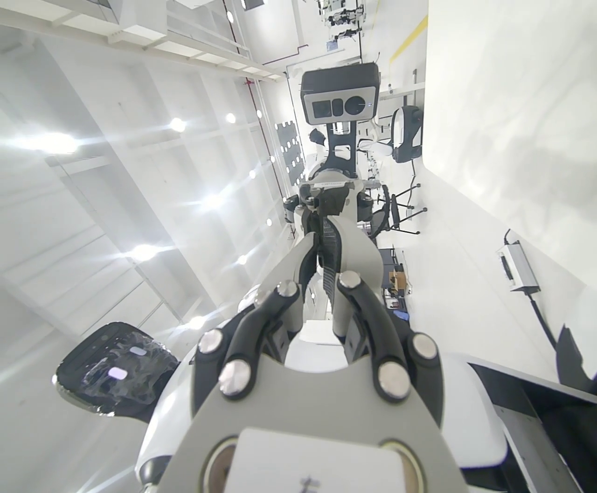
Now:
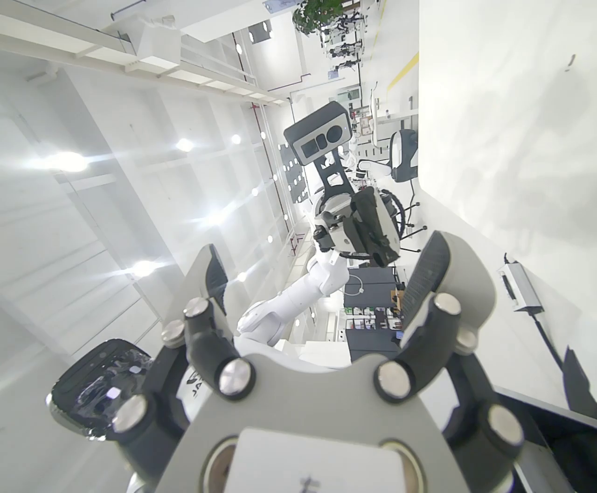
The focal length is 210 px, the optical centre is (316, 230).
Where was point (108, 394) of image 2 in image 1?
[111, 373]
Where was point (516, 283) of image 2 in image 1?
[514, 263]
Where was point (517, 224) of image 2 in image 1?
[527, 200]
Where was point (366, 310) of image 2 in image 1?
hidden
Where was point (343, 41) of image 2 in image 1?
[343, 7]
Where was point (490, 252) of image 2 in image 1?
[493, 233]
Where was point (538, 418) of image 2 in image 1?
[529, 390]
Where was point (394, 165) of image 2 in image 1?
[396, 145]
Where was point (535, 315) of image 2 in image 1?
[531, 295]
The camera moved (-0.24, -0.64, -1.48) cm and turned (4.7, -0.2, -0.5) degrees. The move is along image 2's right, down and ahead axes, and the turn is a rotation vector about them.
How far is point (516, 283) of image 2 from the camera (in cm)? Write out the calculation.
Match in image 1: (514, 263)
Lens distortion: small
Corrected for the turn = (514, 263) rotated by (-4.7, 0.2, 0.5) degrees = (518, 283)
Parallax in x = 518 - 516 = 2 px, too small to triangulate
Depth ~ 115.7 cm
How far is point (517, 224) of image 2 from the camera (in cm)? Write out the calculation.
Match in image 1: (527, 200)
Lens distortion: small
Corrected for the turn = (527, 200) rotated by (-4.7, 0.2, 0.5) degrees = (527, 219)
Parallax in x = 527 - 517 = 10 px
Pixels from centre = 527 - 316 = 211 px
Depth = (focal length * move right - pixels from centre * move ahead) / parallax = (210 * (-0.24) - 211 * (-1.48)) / 10 = (-50.4 - (-312.28)) / 10 = 261.88 / 10 = 26.2 cm
